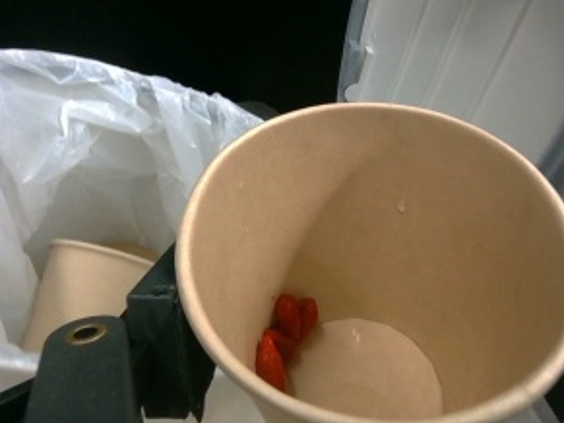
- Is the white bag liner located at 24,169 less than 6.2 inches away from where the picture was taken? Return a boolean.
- false
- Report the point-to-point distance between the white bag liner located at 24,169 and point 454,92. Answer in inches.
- 8.4 inches
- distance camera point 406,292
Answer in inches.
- 5.5 inches
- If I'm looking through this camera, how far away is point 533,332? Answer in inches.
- 2.8 inches
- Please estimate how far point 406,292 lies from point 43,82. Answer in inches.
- 8.5 inches
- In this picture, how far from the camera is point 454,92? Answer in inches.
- 6.8 inches
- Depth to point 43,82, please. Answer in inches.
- 9.4 inches
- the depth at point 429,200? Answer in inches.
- 4.2 inches
